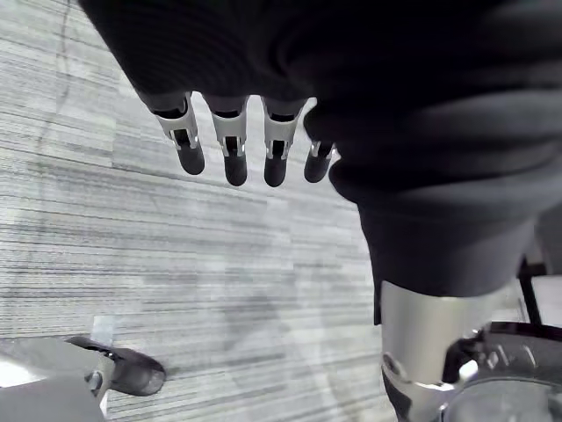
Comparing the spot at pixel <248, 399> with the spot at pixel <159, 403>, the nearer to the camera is the spot at pixel <159, 403>.
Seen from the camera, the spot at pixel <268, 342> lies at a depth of 637 mm.
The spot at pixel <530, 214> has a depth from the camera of 63 mm.
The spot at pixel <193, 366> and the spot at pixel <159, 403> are 81 mm apart.
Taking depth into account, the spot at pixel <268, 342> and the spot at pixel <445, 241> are 647 mm apart.
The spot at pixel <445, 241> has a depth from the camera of 65 mm.
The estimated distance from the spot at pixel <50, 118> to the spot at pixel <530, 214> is 753 mm.
